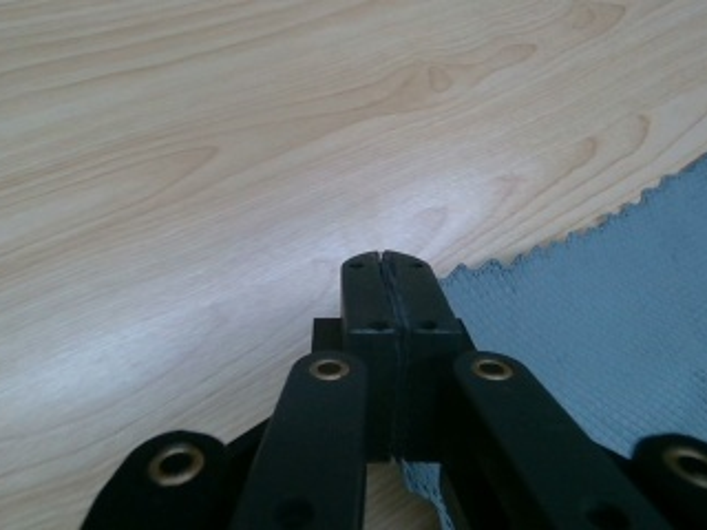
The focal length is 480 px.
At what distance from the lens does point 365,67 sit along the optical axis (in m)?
0.21

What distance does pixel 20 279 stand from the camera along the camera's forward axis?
15.1 centimetres

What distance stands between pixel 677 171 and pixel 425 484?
180 mm

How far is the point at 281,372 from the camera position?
0.502 ft

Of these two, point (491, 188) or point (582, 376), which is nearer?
point (582, 376)

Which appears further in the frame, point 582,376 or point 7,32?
point 7,32

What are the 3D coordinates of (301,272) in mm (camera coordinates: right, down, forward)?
(-18, 3, 168)

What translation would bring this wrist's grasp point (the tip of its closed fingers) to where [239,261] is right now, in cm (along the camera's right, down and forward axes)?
(-4.5, -0.8, 5.3)

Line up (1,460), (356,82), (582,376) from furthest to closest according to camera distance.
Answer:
(356,82)
(582,376)
(1,460)

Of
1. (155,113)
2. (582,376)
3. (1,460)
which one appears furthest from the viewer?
(155,113)

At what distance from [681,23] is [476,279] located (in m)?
0.21

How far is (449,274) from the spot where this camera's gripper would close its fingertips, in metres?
0.07

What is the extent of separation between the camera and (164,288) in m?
0.16

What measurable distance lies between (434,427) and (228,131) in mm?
147

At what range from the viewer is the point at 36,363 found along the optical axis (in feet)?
0.46

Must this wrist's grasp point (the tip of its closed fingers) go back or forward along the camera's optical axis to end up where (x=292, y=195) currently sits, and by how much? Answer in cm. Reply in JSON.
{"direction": "forward", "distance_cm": 6.8}

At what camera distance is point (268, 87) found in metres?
0.20

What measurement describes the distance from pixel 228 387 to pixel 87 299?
0.06 metres

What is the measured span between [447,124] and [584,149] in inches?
2.43

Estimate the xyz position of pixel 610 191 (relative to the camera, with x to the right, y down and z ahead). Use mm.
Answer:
(108, -31, 205)

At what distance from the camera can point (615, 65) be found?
240 millimetres

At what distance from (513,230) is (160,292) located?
0.13 m

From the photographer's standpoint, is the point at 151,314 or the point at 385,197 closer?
the point at 151,314

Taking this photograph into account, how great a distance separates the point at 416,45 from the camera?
22.5 cm

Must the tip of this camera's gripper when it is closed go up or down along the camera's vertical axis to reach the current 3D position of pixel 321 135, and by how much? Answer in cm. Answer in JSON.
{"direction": "up", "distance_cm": 5.9}

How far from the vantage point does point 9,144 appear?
17.0cm

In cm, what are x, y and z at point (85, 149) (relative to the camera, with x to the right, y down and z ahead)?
(-10.1, -4.4, 17.5)
